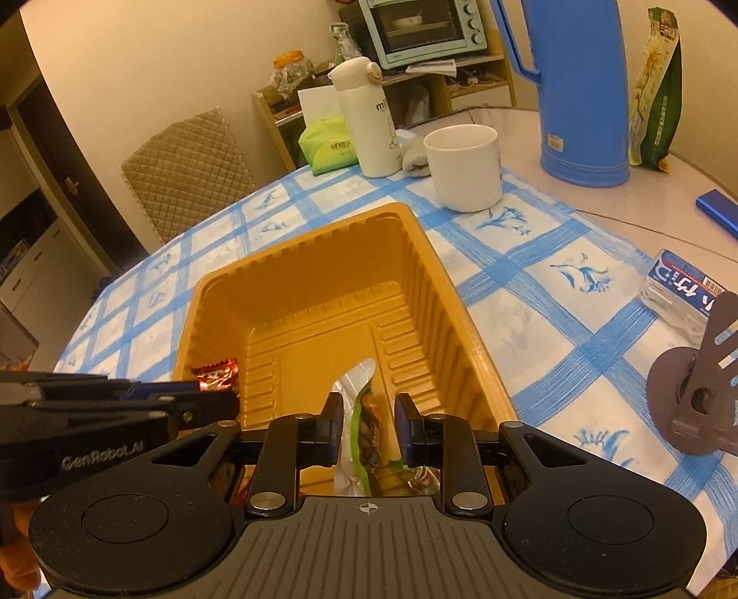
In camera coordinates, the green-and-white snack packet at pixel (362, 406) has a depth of 22 cm.
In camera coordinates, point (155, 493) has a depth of 5 cm.
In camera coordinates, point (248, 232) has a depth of 51 cm.
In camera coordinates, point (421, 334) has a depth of 26 cm.
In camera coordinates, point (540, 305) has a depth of 26 cm.
